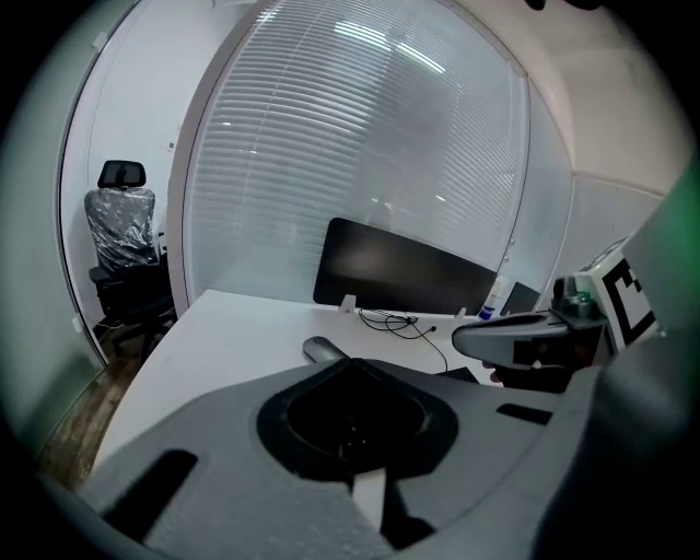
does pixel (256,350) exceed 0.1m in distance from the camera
yes

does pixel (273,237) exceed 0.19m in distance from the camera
yes

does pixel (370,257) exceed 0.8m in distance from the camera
no

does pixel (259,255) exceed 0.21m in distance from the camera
yes

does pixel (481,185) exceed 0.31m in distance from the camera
yes

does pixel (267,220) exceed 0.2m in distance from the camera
yes

